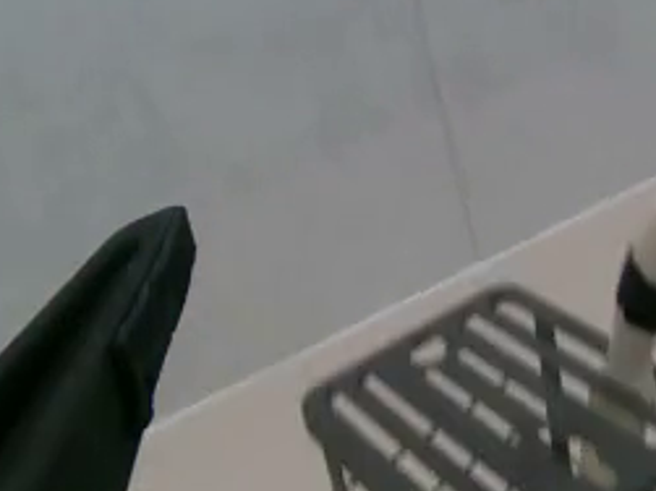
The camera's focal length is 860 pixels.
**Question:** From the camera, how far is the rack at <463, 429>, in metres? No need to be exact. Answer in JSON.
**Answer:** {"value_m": 0.31}

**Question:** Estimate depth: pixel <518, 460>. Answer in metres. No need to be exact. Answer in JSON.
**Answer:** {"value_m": 0.29}

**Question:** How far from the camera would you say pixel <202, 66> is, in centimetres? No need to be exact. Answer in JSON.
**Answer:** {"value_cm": 74}

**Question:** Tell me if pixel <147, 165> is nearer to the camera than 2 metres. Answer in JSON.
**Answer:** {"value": true}

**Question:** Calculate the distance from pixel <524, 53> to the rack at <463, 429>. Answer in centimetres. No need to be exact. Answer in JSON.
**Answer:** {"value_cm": 65}

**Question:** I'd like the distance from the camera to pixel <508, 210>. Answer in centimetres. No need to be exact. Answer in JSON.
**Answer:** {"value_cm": 91}

